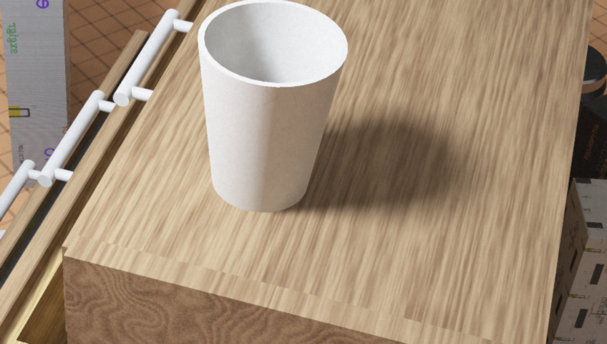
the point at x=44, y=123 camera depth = 1140 mm
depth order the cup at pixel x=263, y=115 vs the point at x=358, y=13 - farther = The point at x=358, y=13
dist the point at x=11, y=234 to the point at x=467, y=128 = 358 mm
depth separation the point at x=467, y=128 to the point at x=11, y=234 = 170 mm
